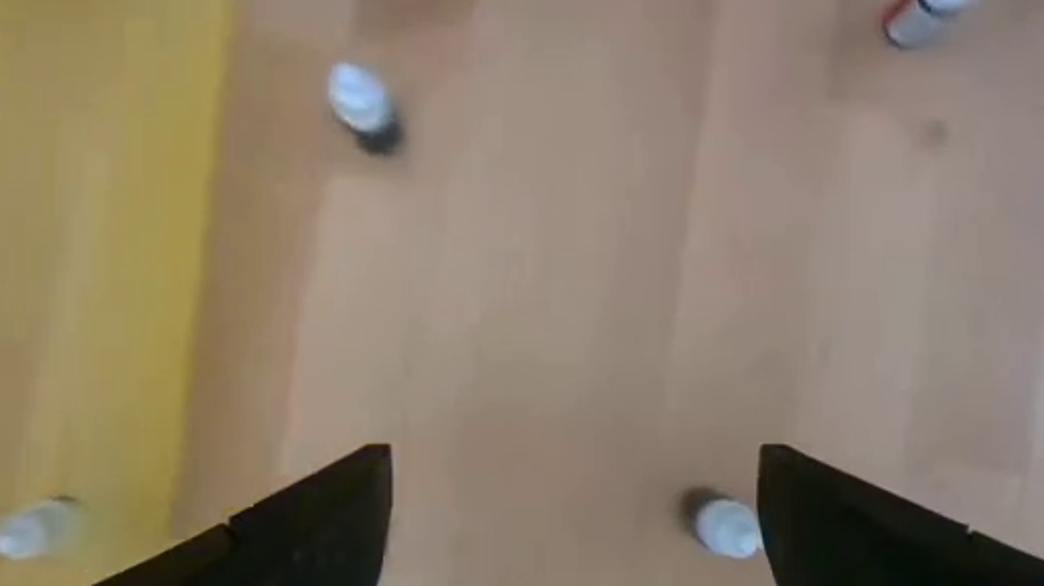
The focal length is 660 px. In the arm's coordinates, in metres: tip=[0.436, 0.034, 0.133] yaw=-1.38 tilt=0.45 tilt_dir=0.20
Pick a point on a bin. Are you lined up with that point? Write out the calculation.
Bin: at (47, 252)
Spot straight below the gripper: (548, 447)
Offset right in the image ~ -0.195 m
Offset up in the image ~ 0.075 m
Image right, in the arm's axes = (cos(yaw), sin(yaw)) = (cos(-1.38), sin(-1.38)) = (0.190, -0.982)
Image up, in the arm's axes = (-sin(yaw), cos(yaw)) = (0.982, 0.190)
Move = offset right * image right + offset up * image up = -0.195 * (0.190, -0.982) + 0.075 * (0.982, 0.190) = (0.037, 0.206) m
Target = tip + move = (0.436, 0.034) + (0.037, 0.206) = (0.473, 0.240) m
Distance to move = sqrt(0.037**2 + 0.206**2) = 0.209 m
Lined up (within 0.02 m)? 0.209 >= 0.02, so no
